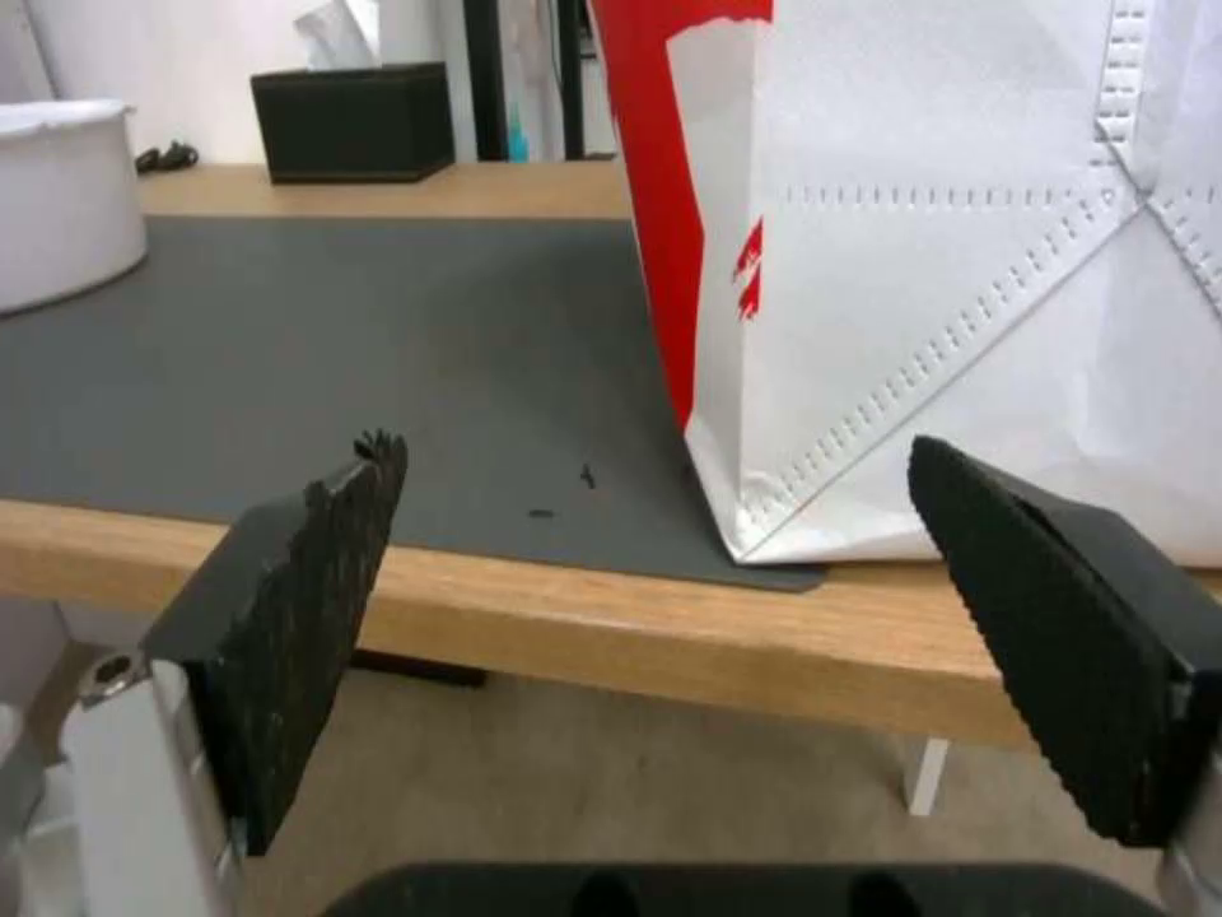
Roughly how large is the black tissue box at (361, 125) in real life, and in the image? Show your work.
Actual size: about 22.7 cm
Edge pixels: (261, 131), (449, 120)
Apparent size = sqrt((449 - 261)^2 + (131 - 120)^2) = 188 px
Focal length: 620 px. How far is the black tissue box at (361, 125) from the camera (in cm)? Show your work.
Depth = focal length * actual size / apparent size = 620 * 22.7 / 188 = 74.9 cm
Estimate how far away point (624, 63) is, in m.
0.22
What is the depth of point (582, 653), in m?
0.22
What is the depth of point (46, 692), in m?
1.25
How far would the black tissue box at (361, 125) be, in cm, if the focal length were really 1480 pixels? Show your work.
Depth = focal length * actual size / apparent size = 1480 * 22.7 / 188 = 178.7 cm
